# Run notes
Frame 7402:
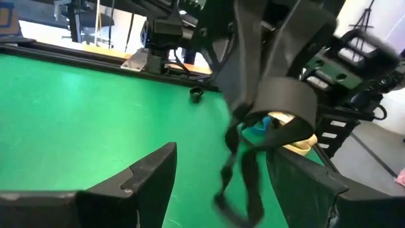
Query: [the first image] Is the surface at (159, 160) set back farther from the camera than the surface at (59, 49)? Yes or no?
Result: no
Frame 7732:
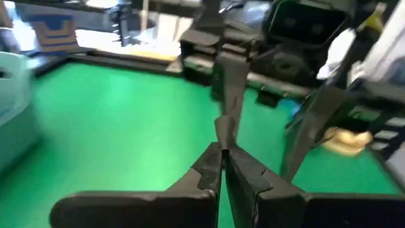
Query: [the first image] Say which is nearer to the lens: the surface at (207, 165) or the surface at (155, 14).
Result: The closer one is the surface at (207, 165).
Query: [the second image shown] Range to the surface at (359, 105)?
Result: That's 14.7 cm.
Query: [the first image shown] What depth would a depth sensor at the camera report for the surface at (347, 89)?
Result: Roughly 15.7 cm.
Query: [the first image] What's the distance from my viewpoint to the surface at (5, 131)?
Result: It's roughly 28.8 cm from the lens.
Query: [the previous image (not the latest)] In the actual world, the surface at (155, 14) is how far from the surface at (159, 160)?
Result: Roughly 43.0 cm.
